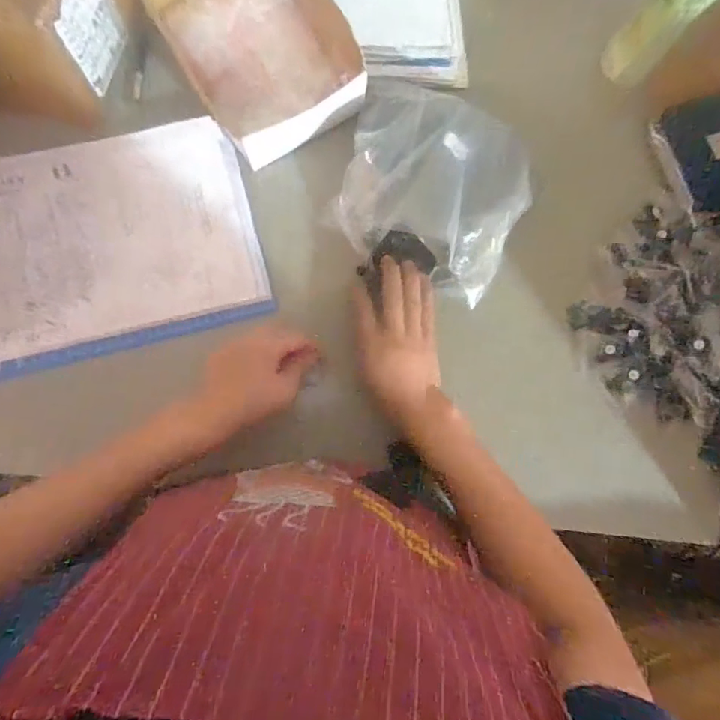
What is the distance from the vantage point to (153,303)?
20.07 inches

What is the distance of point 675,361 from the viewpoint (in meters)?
0.565

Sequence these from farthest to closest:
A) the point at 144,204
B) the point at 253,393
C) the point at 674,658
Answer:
the point at 674,658
the point at 144,204
the point at 253,393

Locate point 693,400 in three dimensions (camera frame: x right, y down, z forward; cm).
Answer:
(38.8, 4.5, 56.7)

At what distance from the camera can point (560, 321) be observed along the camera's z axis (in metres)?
0.565

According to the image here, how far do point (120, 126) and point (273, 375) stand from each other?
1.109 ft

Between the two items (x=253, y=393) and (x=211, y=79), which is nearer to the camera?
(x=253, y=393)

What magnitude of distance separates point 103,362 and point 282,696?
37.8 cm

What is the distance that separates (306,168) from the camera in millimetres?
547

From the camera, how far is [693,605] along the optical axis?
0.577m

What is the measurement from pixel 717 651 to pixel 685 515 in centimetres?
15.7

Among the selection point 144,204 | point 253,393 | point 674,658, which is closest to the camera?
point 253,393

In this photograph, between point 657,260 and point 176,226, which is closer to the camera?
point 176,226

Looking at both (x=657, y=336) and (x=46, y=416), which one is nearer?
(x=46, y=416)

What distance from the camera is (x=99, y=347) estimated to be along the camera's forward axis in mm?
502

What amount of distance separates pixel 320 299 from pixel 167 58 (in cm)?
32.5

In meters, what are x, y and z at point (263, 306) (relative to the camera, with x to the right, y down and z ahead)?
(-0.105, -0.060, 0.527)

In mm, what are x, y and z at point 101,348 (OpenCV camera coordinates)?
(-266, -14, 502)

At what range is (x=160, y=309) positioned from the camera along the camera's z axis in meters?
0.510

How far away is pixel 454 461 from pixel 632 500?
0.236 metres

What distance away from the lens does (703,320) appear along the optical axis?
1.826 feet

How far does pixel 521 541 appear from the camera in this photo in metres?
0.444

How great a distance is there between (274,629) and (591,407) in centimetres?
44.4
